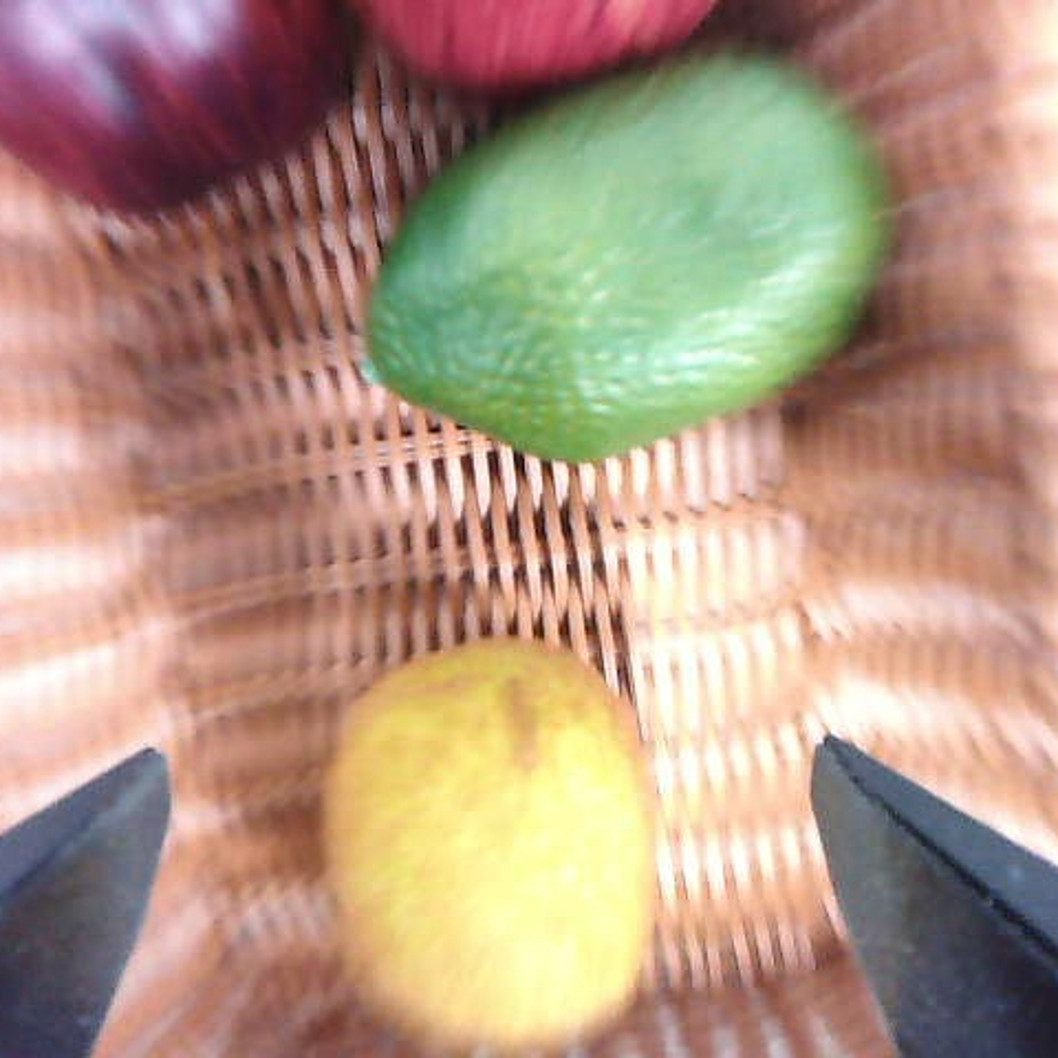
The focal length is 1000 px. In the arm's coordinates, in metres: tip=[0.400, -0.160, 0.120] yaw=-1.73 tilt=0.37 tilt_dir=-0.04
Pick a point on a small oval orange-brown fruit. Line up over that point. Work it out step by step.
Small oval orange-brown fruit: pixel (490, 838)
Where the gripper would land: (512, 722)
Offset right in the image: about -0.003 m
Offset up in the image: about -0.018 m
Image right, in the arm's axes = (cos(yaw), sin(yaw)) = (cos(-1.73), sin(-1.73)) = (-0.159, -0.987)
Image up, in the arm's axes = (-sin(yaw), cos(yaw)) = (0.987, -0.159)
Move = offset right * image right + offset up * image up = -0.003 * (-0.159, -0.987) + (-0.018) * (0.987, -0.159) = (-0.017, 0.006) m
Goal = tip + move = (0.400, -0.160) + (-0.017, 0.006) = (0.383, -0.154) m
Length of the move = sqrt((-0.017)^2 + 0.006^2) = 0.018 m
Lined up to begin with (within 0.02 m)? 0.018 < 0.02, so yes
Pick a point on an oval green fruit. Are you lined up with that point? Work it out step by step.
Oval green fruit: pixel (631, 258)
Where the gripper would land: (512, 722)
Offset right in the image: about 0.019 m
Offset up in the image: about 0.069 m
Image right, in the arm's axes = (cos(yaw), sin(yaw)) = (cos(-1.73), sin(-1.73)) = (-0.159, -0.987)
Image up, in the arm's axes = (-sin(yaw), cos(yaw)) = (0.987, -0.159)
Move = offset right * image right + offset up * image up = 0.019 * (-0.159, -0.987) + 0.069 * (0.987, -0.159) = (0.065, -0.030) m
Goal = tip + move = (0.400, -0.160) + (0.065, -0.030) = (0.465, -0.190) m
Length of the move = sqrt(0.065^2 + (-0.030)^2) = 0.072 m
Lined up (within 0.02 m)? 0.072 >= 0.02, so no
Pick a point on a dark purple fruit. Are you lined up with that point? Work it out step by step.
Dark purple fruit: pixel (128, 91)
Where the gripper would land: (512, 722)
Offset right in the image: about -0.055 m
Offset up in the image: about 0.096 m
Image right, in the arm's axes = (cos(yaw), sin(yaw)) = (cos(-1.73), sin(-1.73)) = (-0.159, -0.987)
Image up, in the arm's axes = (-sin(yaw), cos(yaw)) = (0.987, -0.159)
Move = offset right * image right + offset up * image up = -0.055 * (-0.159, -0.987) + 0.096 * (0.987, -0.159) = (0.103, 0.039) m
Goal = tip + move = (0.400, -0.160) + (0.103, 0.039) = (0.503, -0.121) m
Length of the move = sqrt(0.103^2 + 0.039^2) = 0.110 m
Lined up (within 0.02 m)? 0.110 >= 0.02, so no
